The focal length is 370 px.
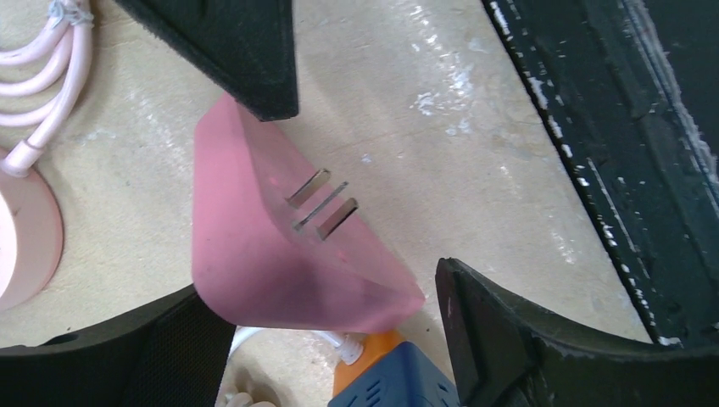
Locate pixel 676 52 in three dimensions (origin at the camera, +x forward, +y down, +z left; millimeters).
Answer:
(194, -83, -167)

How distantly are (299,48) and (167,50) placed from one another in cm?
7.5

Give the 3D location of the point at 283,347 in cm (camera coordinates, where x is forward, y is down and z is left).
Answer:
(22.0, 8.5, 5.0)

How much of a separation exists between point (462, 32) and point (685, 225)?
169mm

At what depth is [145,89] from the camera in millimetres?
205

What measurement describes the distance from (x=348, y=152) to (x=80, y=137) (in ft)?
0.51

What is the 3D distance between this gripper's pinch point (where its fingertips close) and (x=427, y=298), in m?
0.09

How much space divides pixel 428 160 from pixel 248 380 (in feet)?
0.56

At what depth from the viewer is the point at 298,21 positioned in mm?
200

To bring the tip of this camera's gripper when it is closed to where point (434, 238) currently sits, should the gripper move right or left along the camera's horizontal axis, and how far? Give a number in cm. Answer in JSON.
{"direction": "right", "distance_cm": 4.8}

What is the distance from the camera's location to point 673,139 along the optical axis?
0.20 m

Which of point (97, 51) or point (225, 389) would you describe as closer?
point (225, 389)

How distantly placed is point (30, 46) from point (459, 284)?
9.61 inches

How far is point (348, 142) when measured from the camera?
207 millimetres

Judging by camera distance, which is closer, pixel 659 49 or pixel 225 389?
pixel 225 389

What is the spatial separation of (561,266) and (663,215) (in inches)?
2.50

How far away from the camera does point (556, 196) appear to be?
8.26 inches

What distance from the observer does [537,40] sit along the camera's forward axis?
0.650 ft

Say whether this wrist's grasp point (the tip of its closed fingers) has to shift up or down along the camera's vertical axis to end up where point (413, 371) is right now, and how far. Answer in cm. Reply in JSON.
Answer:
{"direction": "down", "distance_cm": 5.1}

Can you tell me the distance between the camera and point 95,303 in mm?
218

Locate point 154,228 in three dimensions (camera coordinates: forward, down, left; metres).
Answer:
(0.213, 0.013, 0.124)

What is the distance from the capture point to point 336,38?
0.660 ft

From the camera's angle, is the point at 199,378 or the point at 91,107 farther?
the point at 91,107

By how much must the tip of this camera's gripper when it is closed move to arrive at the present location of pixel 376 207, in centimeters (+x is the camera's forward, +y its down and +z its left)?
(6.3, -2.4, -1.5)

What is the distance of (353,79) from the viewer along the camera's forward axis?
20.3 cm
